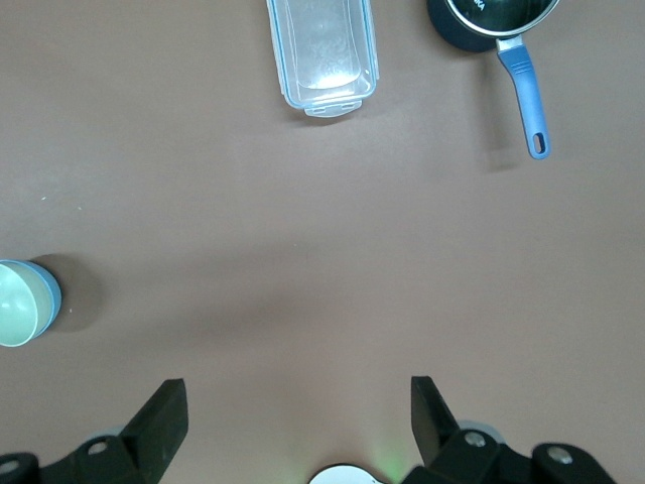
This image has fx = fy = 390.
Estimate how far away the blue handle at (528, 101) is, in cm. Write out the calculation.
True size ≈ 16.1 cm
Edge pixels: (511, 47), (546, 157)
Size in the image = √((546 - 511)² + (157 - 47)²) = 115 px
Distance = focal length × true size / size in the image = 390 × 16.1 / 115 = 54.6 cm
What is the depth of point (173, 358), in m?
0.68
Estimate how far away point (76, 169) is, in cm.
62.4
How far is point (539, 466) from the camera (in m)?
0.09
